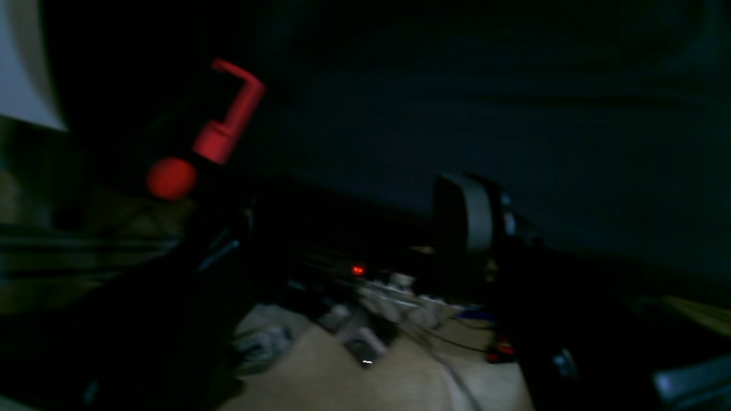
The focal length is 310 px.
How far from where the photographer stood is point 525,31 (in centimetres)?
16.7

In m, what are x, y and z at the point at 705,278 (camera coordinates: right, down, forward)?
(0.153, 0.032, 0.138)

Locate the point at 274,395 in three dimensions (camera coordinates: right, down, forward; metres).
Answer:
(-0.285, 0.553, 0.912)

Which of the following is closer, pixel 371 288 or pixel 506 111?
pixel 506 111

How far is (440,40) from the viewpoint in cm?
17.6

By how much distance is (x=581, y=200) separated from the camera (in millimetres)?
153

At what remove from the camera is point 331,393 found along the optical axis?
87.6 centimetres

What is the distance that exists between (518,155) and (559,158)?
2.0cm

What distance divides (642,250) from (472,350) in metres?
0.769

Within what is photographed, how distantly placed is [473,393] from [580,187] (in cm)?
82.7

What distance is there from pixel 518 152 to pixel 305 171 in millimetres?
117

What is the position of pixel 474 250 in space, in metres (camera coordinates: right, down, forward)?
(0.027, 0.011, 0.080)

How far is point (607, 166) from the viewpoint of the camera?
0.499ft

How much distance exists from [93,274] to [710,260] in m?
0.633

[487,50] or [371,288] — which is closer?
[487,50]

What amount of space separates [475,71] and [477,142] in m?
0.040

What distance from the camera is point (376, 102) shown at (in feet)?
0.588

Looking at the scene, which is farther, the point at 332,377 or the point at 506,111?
the point at 332,377

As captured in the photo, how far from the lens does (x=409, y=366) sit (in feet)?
2.758

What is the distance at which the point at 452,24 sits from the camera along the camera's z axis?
0.576ft

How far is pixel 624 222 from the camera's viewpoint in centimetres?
14.8
